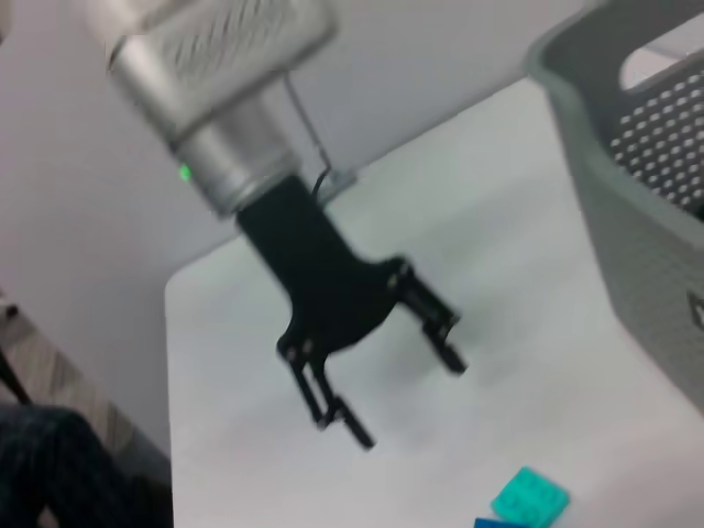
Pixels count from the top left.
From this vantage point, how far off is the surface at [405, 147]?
777 mm
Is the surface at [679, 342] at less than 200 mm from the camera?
No
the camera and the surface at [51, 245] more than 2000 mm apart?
No
